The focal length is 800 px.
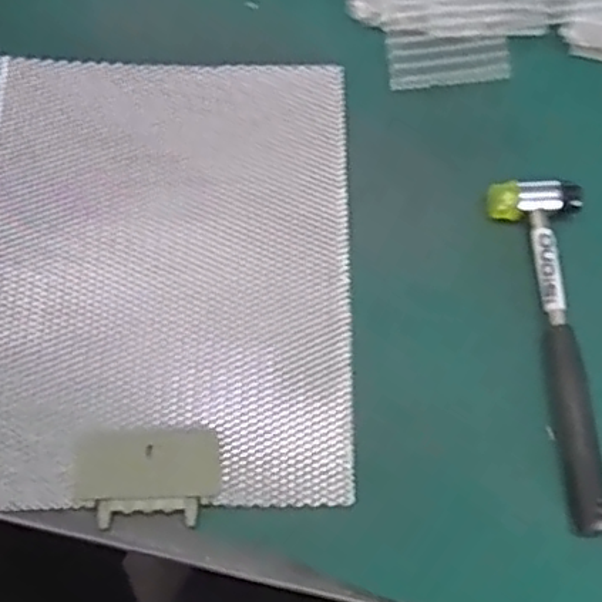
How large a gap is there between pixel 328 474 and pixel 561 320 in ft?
0.600

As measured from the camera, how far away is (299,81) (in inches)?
24.04

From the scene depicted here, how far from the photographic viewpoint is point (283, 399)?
524 mm

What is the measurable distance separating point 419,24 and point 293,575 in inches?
15.82

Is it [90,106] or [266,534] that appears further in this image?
[90,106]

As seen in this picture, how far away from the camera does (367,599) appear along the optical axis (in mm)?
457

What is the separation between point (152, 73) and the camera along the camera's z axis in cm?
60.7

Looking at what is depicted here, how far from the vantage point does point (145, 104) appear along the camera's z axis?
0.589m

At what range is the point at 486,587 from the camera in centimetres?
45.8

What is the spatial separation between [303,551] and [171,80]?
348mm

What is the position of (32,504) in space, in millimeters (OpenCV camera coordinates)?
(-162, 124, 474)

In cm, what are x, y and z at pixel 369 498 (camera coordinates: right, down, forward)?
(4.2, 12.2, 47.6)

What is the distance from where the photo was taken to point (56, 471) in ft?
1.580

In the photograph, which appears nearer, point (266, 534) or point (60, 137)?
point (266, 534)

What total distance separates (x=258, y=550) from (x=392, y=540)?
81 millimetres

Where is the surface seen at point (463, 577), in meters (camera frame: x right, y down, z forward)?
(0.098, 0.166, 0.460)

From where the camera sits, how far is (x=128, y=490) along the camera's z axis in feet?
1.566

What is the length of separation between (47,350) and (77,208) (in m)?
0.102

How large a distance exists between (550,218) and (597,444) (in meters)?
0.157

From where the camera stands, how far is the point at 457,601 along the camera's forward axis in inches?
17.93
